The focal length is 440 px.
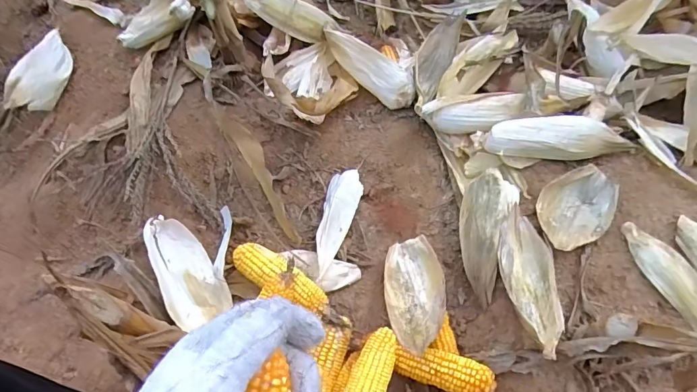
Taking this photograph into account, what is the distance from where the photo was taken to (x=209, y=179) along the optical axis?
2.399 feet

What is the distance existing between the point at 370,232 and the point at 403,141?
0.629 feet

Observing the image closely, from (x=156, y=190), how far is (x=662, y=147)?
32.75 inches

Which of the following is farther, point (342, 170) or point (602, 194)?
point (342, 170)

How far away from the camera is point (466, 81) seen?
812 millimetres

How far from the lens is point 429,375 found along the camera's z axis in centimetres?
57.2

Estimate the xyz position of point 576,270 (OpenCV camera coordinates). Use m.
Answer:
(0.321, 0.105, 0.627)

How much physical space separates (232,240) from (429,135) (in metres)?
0.397

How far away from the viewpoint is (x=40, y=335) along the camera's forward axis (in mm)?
619

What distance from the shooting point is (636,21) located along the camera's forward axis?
85.4cm

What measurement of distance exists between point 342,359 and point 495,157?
409 mm

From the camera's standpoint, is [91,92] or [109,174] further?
[91,92]

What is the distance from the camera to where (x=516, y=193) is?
0.694 m

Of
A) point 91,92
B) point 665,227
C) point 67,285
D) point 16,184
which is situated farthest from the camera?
point 91,92

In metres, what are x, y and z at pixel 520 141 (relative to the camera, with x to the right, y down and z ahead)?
(0.279, -0.088, 0.721)

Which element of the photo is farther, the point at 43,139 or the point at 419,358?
the point at 43,139

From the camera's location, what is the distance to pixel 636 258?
24.34 inches

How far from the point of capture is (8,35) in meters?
0.960

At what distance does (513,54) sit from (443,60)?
0.128 metres

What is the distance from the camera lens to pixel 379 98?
2.761 feet

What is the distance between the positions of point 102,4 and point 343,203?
78.8 centimetres

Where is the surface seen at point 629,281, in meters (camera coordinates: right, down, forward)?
(0.388, 0.118, 0.613)

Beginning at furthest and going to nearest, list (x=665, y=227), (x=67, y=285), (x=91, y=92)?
(x=91, y=92), (x=665, y=227), (x=67, y=285)
